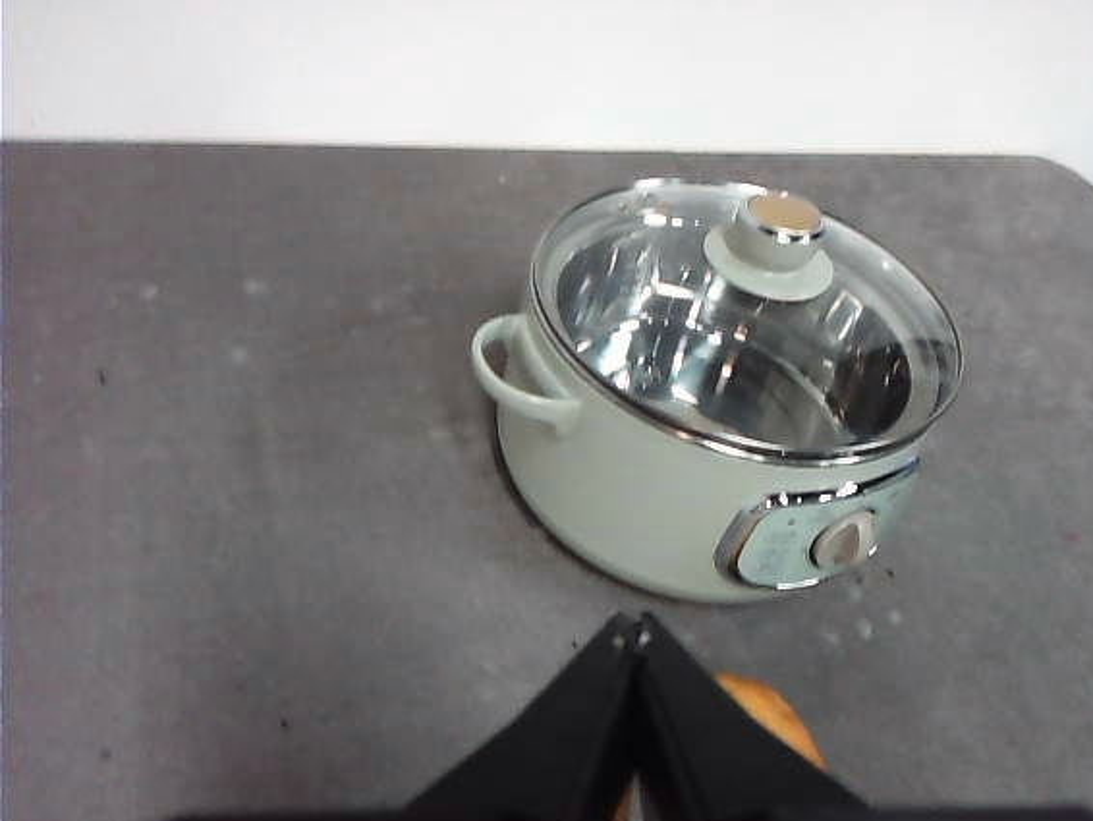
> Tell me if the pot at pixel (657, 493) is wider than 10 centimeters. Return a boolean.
True
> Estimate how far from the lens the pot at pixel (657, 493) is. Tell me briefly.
Somewhere near 42.5 centimeters.
